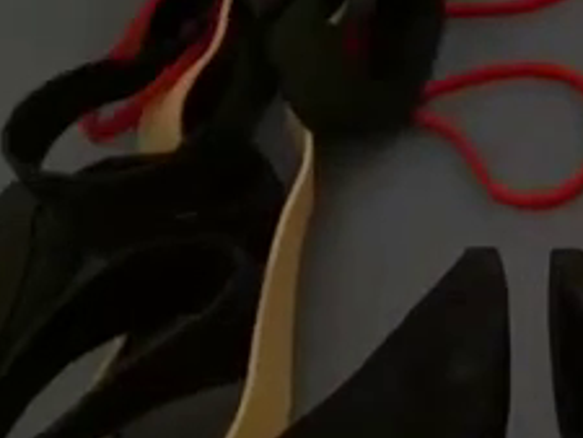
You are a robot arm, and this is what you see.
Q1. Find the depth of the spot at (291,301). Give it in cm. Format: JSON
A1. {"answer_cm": 18.3}

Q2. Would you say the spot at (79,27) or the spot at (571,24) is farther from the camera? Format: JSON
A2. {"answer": "spot at (79,27)"}

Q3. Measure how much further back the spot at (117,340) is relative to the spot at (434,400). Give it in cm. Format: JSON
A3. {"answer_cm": 14.2}

